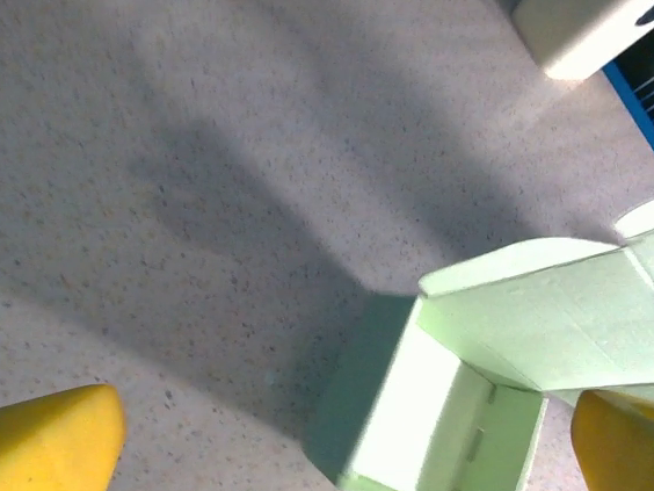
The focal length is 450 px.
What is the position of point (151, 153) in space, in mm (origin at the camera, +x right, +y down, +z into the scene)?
(-128, -67, 333)

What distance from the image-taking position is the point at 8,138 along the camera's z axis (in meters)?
0.30

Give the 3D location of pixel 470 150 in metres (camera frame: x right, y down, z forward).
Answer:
(0.152, -0.101, 0.475)

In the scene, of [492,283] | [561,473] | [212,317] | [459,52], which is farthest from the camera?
[459,52]

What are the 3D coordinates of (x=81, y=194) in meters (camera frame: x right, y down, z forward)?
(-0.163, -0.034, 0.303)

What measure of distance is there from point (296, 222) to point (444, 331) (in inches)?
5.50

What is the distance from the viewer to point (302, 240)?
35.4cm

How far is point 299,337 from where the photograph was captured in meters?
0.32

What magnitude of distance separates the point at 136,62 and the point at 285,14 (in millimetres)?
163

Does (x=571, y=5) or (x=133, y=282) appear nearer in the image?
(x=133, y=282)

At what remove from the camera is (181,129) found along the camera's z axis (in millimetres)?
351

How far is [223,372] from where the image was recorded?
0.29 meters

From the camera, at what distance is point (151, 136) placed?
1.110 ft

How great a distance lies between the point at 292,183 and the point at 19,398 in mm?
230

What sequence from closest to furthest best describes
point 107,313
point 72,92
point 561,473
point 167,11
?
point 107,313
point 72,92
point 561,473
point 167,11

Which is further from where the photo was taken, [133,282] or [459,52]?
[459,52]

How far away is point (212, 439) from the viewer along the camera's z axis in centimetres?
27.7

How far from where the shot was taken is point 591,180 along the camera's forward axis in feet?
1.79

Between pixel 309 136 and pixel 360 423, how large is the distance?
0.25 meters

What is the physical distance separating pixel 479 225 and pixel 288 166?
19.7 centimetres

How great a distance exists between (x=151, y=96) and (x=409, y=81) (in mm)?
265

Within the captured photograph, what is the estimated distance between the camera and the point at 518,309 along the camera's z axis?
0.794ft

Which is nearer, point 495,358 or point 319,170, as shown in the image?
point 495,358
